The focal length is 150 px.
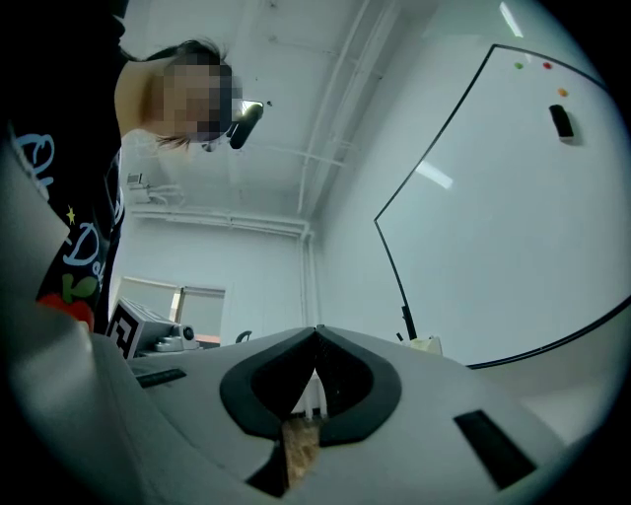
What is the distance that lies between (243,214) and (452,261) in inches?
90.46

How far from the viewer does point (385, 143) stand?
1.150 meters

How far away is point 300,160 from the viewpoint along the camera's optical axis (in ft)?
6.780

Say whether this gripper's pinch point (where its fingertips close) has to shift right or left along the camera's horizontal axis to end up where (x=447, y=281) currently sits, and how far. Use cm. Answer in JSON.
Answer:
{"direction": "right", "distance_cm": 49.1}

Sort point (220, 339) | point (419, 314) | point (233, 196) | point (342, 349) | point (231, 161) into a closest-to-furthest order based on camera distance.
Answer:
point (342, 349), point (419, 314), point (220, 339), point (231, 161), point (233, 196)

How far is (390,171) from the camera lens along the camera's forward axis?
43.97 inches

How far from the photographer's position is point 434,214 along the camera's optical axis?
1.642 feet

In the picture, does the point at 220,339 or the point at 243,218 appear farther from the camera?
the point at 243,218

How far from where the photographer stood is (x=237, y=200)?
8.107 feet

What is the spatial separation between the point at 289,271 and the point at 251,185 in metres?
1.592

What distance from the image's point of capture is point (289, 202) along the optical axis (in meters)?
2.651

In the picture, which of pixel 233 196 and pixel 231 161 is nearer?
pixel 231 161

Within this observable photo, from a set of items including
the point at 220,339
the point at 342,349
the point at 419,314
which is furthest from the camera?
the point at 220,339

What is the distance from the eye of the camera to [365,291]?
1.367m

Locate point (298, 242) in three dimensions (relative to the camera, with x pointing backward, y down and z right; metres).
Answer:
(-2.443, -0.148, -0.299)

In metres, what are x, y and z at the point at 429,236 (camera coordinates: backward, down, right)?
(-0.526, -0.061, 0.466)

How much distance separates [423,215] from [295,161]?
6.914 feet

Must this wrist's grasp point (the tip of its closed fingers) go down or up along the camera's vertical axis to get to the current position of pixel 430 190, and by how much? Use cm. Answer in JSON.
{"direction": "up", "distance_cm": 30.6}

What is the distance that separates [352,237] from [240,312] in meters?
1.649

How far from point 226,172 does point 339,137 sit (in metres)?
1.812

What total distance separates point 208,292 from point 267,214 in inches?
55.26

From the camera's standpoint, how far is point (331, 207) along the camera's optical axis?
231.3 cm

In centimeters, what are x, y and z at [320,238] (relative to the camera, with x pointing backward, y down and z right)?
(-265.4, -23.2, 8.4)

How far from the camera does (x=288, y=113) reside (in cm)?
150.5

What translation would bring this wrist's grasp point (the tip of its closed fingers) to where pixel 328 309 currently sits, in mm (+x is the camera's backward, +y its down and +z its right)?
(-1922, 775, 185)

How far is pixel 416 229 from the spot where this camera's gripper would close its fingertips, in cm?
67.9

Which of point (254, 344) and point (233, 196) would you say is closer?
point (254, 344)
